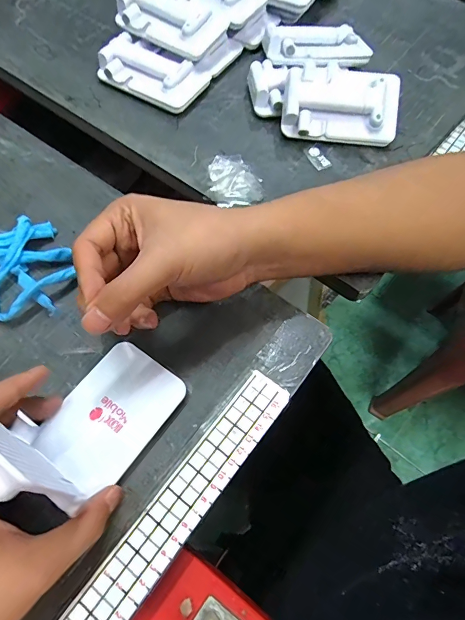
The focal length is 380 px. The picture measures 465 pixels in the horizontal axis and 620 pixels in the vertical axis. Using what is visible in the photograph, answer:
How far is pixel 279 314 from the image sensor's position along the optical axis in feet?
1.002

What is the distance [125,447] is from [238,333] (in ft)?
0.390

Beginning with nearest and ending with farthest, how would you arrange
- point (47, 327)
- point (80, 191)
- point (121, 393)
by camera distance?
point (121, 393)
point (47, 327)
point (80, 191)

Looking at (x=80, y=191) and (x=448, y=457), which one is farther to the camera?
(x=448, y=457)

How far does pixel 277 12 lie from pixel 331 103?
0.577ft

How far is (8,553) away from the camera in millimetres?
175

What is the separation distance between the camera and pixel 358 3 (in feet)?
1.711

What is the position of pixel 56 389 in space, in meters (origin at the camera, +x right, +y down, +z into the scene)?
(-0.129, 0.058, 0.264)

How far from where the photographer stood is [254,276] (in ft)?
0.887

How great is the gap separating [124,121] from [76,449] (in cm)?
32.7

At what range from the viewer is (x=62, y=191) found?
0.355 m

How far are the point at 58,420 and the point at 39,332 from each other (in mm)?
76

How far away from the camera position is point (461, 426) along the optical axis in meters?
1.154

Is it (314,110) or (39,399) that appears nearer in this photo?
(39,399)

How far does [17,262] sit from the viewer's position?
0.986ft

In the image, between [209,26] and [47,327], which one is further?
[209,26]

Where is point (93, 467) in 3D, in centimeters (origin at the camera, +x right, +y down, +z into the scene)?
(-9.0, 10.2, 23.2)

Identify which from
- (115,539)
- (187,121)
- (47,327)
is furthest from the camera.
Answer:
(187,121)

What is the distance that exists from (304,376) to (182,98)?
12.24 inches

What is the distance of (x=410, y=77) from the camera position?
0.452m

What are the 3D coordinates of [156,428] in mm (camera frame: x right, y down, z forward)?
(-52, 81, 249)

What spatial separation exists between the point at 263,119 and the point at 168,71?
0.350ft

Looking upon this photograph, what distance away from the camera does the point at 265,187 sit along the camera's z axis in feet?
1.195
